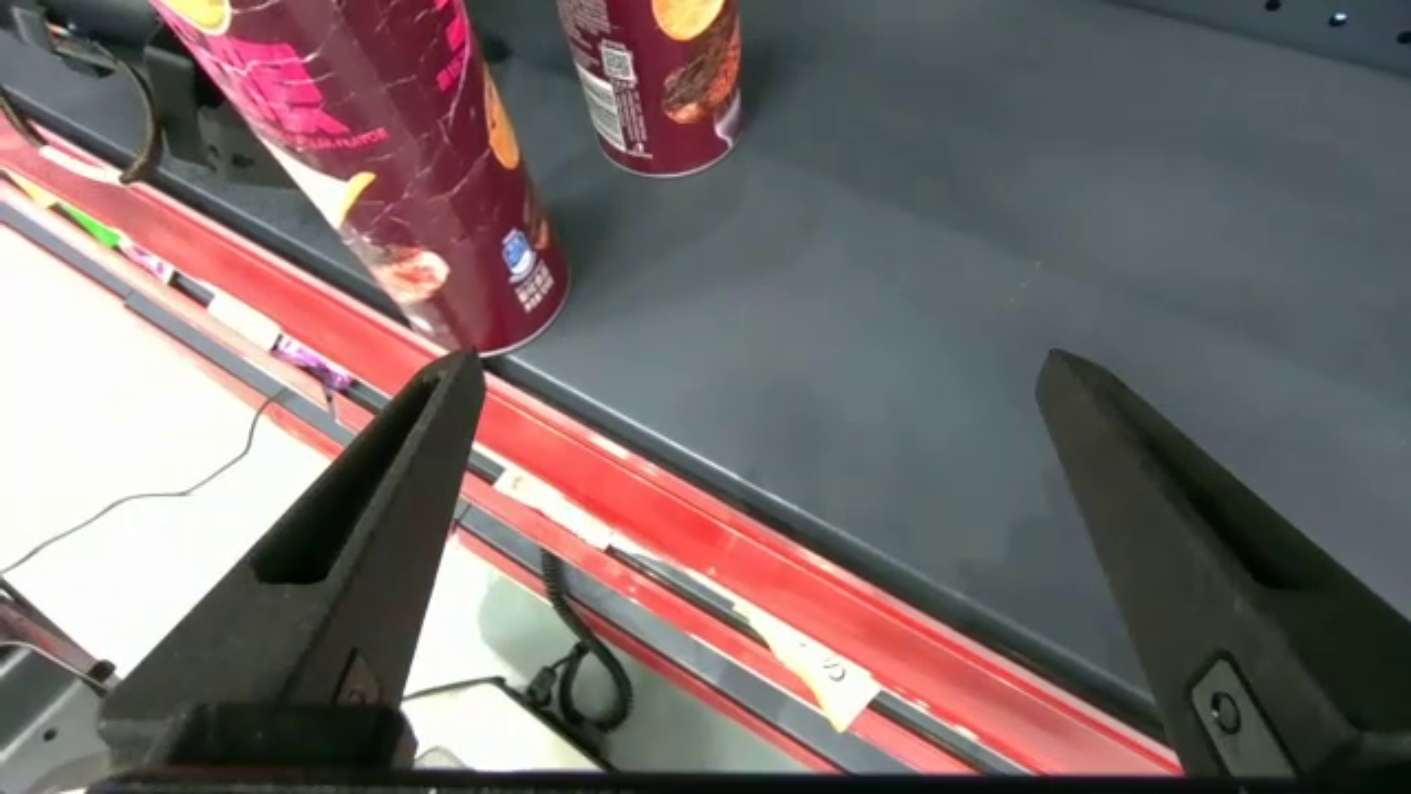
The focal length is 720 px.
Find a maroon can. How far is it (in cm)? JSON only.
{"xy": [356, 80], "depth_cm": 15.0}
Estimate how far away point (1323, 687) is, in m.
0.065
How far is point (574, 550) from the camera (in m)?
0.694
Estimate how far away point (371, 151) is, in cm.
16.7
